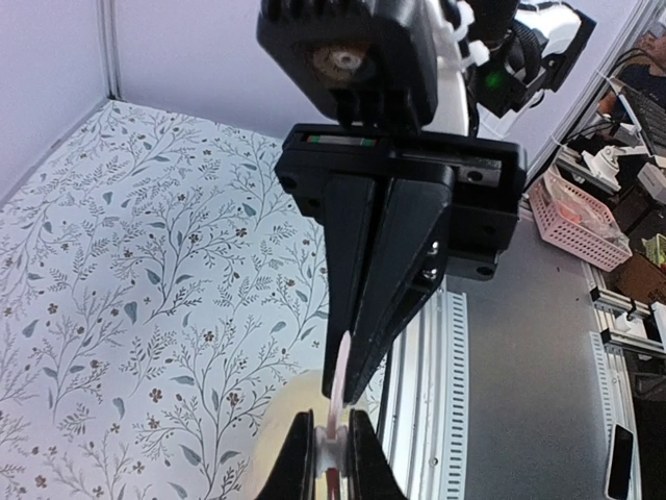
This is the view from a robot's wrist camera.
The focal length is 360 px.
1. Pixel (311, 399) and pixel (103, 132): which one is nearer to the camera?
That's pixel (311, 399).
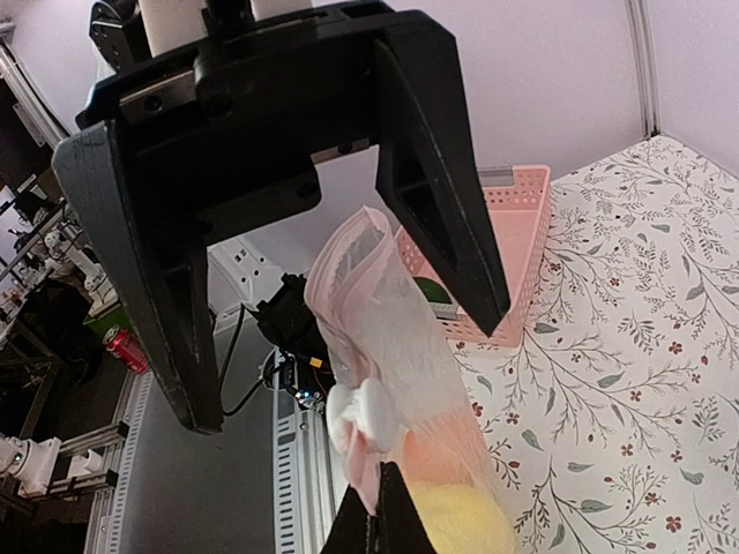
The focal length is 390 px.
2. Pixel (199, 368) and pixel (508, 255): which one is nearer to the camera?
That's pixel (199, 368).
